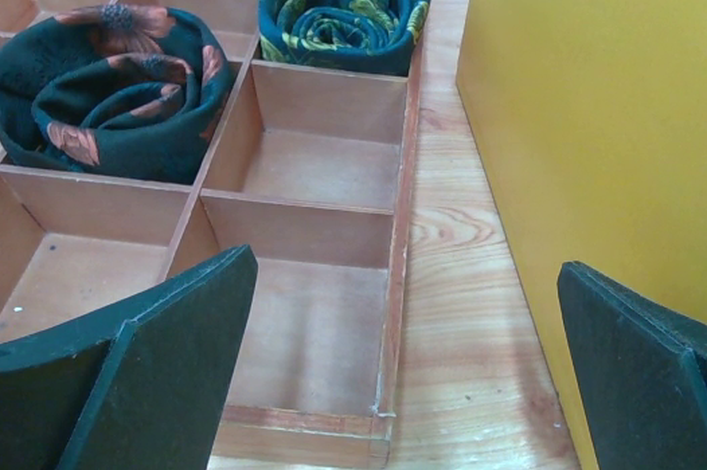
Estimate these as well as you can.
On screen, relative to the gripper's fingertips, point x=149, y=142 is higher.
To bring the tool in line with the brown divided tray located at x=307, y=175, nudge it left.
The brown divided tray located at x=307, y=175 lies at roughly 11.1 in from the camera.
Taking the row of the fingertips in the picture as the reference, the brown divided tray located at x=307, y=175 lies above it.
